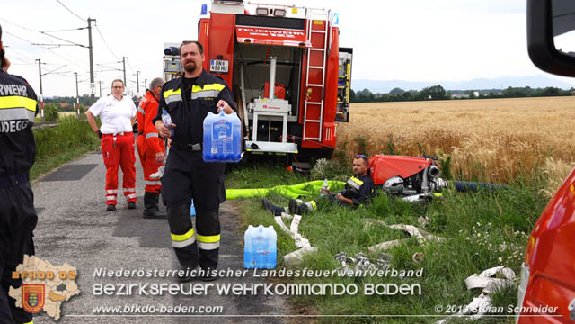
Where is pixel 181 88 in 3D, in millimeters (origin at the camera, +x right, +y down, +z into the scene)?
(-924, -641, 4703)

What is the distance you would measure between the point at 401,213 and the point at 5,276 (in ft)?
14.9

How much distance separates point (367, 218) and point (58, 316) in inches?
142

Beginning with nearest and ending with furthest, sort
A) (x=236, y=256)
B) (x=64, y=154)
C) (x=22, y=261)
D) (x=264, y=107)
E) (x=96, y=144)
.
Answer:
(x=22, y=261) < (x=236, y=256) < (x=264, y=107) < (x=64, y=154) < (x=96, y=144)

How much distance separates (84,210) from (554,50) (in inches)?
288

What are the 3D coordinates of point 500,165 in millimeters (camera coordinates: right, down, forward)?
(2833, 42, 7133)

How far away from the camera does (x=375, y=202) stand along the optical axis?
21.8 ft

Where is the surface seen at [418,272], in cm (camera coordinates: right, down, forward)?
(103, 87, 423)

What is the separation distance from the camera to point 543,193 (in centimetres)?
564

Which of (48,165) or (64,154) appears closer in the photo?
(48,165)

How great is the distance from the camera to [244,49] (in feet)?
36.3

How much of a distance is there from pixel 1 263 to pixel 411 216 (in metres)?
4.60

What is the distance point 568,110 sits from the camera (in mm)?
24000

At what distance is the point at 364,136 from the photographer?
447 inches

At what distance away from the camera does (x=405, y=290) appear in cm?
399

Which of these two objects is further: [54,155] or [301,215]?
[54,155]

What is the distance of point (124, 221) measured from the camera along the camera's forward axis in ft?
22.9

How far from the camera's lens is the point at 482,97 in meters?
61.5

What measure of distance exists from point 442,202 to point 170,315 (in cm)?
356

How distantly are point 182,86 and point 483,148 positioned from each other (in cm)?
476

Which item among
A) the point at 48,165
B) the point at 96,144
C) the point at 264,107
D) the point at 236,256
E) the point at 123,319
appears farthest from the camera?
the point at 96,144

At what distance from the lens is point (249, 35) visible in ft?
31.4
